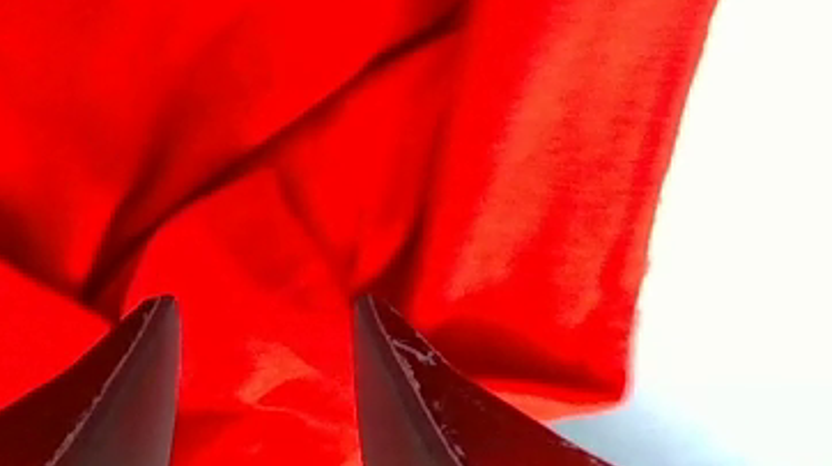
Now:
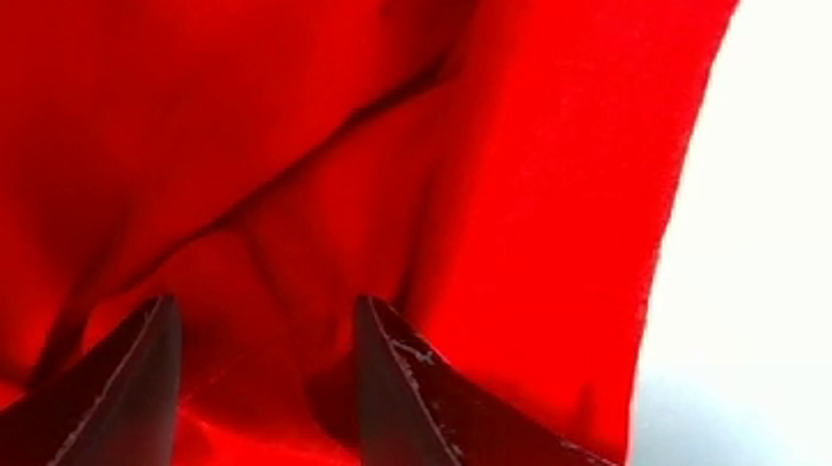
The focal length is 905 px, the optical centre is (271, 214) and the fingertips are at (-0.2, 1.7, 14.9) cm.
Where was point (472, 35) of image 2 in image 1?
out of view
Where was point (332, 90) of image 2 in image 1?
[353, 38]
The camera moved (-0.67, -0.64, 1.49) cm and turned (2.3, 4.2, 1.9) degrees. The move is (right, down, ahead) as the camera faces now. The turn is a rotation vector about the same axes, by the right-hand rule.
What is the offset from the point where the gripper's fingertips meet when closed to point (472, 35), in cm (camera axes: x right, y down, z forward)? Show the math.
Same point in image 1: out of view, so can't triangulate
Depth by eye ≈ 13.0 cm
Right of the camera = (x - centre x) × depth / focal length = (472 - 271) × 13.0 / 905 = 2.9 cm
Down from the camera = (y - centre y) × depth / focal length = (35 - 214) × 13.0 / 905 = -2.6 cm
From the fingertips = (right, down, depth) - fingertips = (2.9, -2.6, 13.0) - (-0.2, 1.7, 14.9) = (3.1, -4.3, -1.9) cm
If I closed now, would that point be between the fingertips? no
